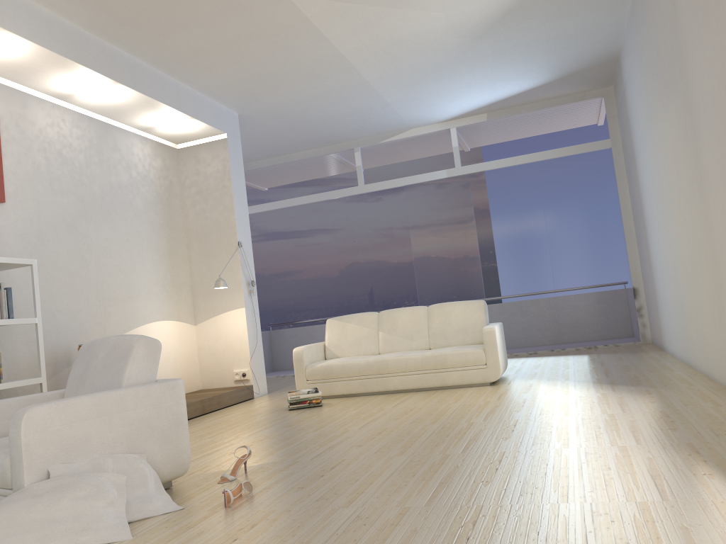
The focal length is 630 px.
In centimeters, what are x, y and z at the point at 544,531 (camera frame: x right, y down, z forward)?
(61, 88, 213)

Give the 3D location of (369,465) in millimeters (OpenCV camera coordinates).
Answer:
(36, 1041, 3376)

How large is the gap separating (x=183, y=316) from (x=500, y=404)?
13.8 ft

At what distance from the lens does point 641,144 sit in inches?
268

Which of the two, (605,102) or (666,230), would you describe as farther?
(605,102)

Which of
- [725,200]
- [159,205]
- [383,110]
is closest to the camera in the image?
[725,200]

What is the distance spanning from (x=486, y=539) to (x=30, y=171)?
520 centimetres

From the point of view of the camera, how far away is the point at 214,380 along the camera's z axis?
763 centimetres

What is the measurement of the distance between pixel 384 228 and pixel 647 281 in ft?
26.6

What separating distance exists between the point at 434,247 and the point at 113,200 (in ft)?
15.4

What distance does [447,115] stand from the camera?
915 cm

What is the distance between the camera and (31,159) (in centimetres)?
566

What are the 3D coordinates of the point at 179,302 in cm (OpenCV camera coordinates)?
(-219, 37, 749)

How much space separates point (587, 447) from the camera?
321 cm

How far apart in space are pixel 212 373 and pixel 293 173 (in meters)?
4.71

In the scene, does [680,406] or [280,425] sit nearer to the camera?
[680,406]

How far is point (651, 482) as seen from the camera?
252 centimetres

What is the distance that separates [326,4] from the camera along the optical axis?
18.3ft

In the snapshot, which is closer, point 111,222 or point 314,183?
point 111,222

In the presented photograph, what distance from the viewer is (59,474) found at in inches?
111

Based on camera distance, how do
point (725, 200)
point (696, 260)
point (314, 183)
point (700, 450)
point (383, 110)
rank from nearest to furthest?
point (700, 450) < point (725, 200) < point (696, 260) < point (383, 110) < point (314, 183)

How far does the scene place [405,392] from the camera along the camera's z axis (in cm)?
634

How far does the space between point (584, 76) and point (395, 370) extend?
4756 mm
